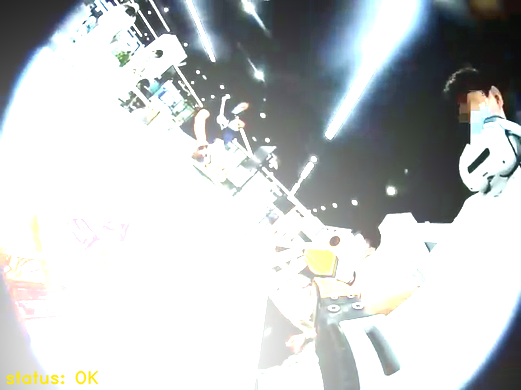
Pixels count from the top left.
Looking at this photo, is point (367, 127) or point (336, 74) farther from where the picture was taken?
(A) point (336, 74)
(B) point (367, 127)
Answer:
B
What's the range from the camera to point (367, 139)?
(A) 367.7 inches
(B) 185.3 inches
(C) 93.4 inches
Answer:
C
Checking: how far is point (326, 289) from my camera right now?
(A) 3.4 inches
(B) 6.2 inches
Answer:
A
